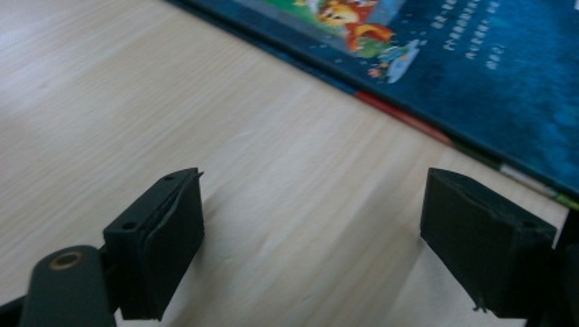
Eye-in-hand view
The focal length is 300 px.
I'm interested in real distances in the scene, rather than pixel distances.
- dist the spot at pixel [190, 194] to the spot at pixel [182, 296]: 4 cm
- dist the spot at pixel [257, 55] to the spot at pixel [347, 96]: 5 cm
- dist the spot at pixel [406, 209] to the spot at pixel [284, 93]: 7 cm
- range to the spot at pixel [347, 96]: 14 cm
- viewer distance to the spot at pixel [182, 296]: 10 cm
